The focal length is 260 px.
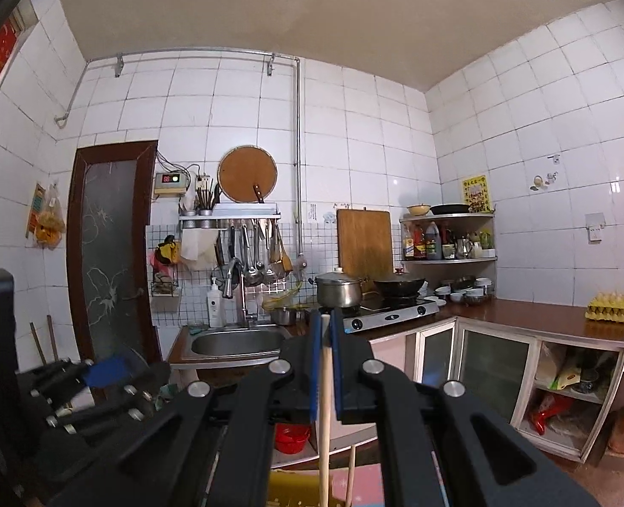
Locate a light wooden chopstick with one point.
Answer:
[324,428]

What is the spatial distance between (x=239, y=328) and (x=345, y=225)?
949 mm

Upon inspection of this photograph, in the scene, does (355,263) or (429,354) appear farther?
(355,263)

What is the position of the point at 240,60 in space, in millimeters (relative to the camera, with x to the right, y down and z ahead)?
(-547, -1420, 1506)

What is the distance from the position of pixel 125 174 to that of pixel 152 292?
77.4 centimetres

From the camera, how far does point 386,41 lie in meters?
1.42

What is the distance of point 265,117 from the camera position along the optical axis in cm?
158.0

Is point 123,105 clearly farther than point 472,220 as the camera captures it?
No

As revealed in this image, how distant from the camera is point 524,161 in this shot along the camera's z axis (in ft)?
4.25

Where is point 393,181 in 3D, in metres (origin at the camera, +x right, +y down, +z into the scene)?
(0.631, -0.562, 1.925)

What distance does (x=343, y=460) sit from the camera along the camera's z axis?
1069 millimetres

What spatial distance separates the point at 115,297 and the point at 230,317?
0.77 meters

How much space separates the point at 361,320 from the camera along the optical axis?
3.990 feet

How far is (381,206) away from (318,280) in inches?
33.79

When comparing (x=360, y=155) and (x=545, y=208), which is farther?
(x=360, y=155)

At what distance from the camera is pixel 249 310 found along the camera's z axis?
1.48m

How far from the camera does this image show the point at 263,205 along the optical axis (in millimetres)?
1543

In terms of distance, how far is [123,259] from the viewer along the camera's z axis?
128.6cm
